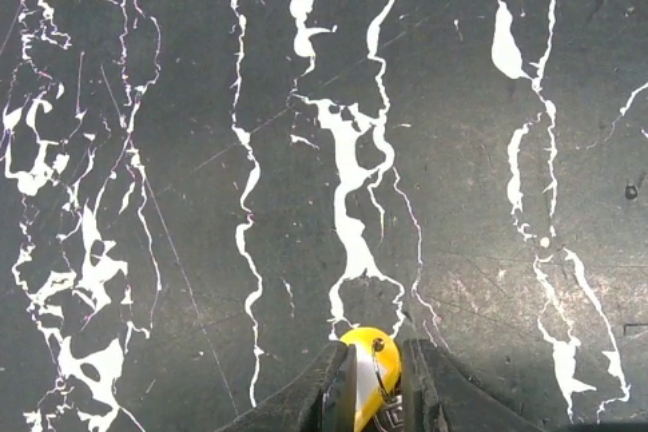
The camera sees the yellow-headed key at pixel column 364, row 377 at a depth of 15.4 cm.
